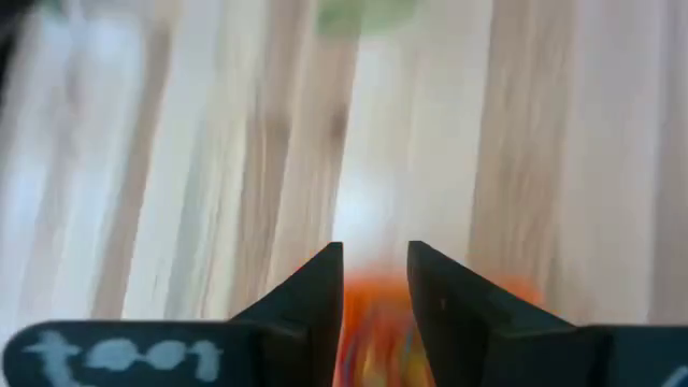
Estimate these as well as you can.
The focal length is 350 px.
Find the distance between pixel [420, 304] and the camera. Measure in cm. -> about 9.3cm
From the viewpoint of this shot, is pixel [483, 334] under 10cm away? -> yes
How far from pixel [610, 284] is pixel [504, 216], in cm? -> about 6.2cm
